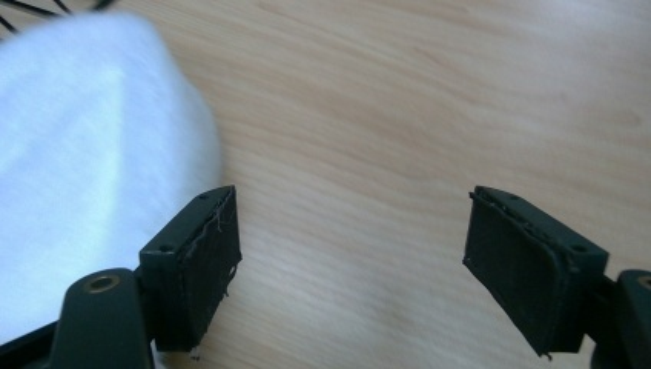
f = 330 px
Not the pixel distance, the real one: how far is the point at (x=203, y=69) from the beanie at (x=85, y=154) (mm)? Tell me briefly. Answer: Looks like 85 mm.
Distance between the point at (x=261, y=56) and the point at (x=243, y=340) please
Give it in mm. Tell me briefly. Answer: approx 167 mm
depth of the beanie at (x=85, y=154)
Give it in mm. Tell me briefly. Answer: About 159 mm.
